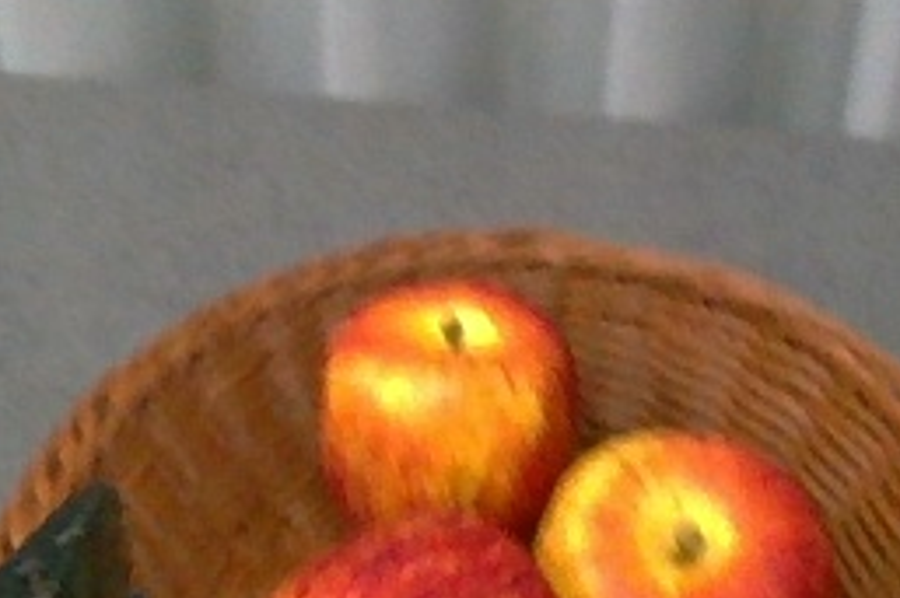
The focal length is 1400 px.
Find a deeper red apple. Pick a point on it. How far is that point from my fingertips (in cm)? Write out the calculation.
Where the fingertips would meet: at (562, 500), depth ≈ 10.2 cm
Deeper red apple: at (688, 561), depth ≈ 30.5 cm
Ahead = object depth - fingertip depth = 30.5 - 10.2 = 20.3 cm
Right of the fingertips ≈ 4.5 cm
Down from the fingertips ≈ 5.6 cm
Distance = √(ahead² + right² + down²) = √(20.3² + 4.5² + 5.6²) = 21.5 cm
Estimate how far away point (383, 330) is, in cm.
36.4
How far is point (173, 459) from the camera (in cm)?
37.6
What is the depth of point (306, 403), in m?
0.408
